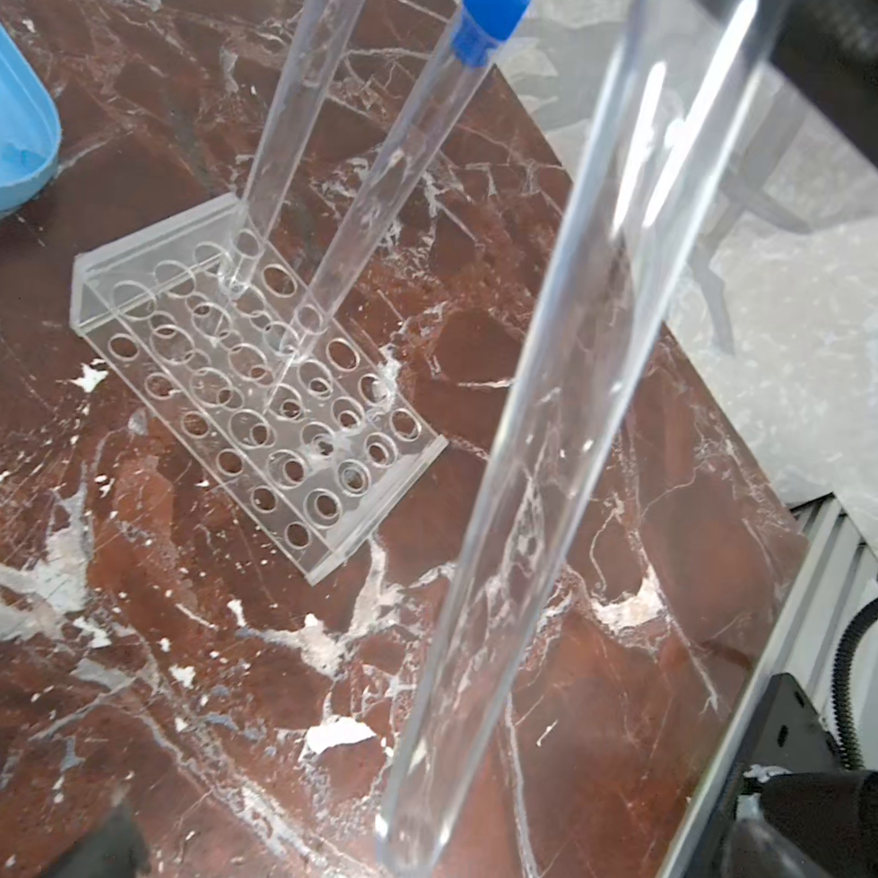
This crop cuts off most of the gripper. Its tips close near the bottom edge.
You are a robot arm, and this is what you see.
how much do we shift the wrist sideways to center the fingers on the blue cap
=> Right 0.021 meters
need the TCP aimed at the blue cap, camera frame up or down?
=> Up
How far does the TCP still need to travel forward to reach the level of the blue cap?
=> Roughly 0.129 meters
